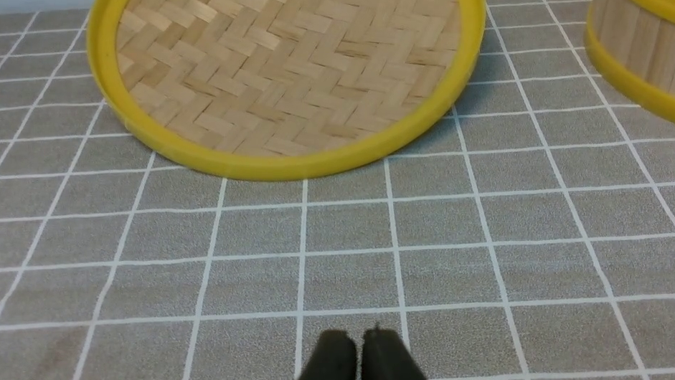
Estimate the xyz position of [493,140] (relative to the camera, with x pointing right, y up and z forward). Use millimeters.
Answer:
(94, 30, 390)

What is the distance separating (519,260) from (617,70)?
173 millimetres

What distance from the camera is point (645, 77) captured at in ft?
1.295

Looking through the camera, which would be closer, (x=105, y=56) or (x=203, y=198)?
(x=203, y=198)

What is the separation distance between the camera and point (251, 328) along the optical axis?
0.288 metres

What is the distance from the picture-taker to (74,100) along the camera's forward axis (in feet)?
1.467

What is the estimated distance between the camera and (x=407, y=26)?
17.41 inches

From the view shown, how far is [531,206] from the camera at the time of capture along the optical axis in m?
0.344

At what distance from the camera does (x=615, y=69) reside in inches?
16.30

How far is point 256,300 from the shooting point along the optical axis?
0.300 meters

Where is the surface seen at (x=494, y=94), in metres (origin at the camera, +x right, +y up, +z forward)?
(0.104, 0.063, 0.431)

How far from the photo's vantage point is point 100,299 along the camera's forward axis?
30.6cm

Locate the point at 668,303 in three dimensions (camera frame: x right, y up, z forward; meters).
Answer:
(0.149, -0.051, 0.289)

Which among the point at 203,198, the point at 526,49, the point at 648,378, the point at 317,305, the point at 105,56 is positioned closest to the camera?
the point at 648,378

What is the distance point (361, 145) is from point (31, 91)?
247 mm

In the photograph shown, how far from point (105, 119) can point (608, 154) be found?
1.026ft

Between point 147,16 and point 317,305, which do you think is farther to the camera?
point 147,16

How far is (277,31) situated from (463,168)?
0.565 ft

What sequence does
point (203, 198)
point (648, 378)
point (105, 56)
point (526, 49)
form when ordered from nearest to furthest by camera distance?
point (648, 378) → point (203, 198) → point (105, 56) → point (526, 49)

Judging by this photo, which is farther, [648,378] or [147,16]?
[147,16]

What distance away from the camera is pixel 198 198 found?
35.9 centimetres

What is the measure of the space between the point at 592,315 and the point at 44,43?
1.461 feet

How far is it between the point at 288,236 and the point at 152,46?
181 millimetres
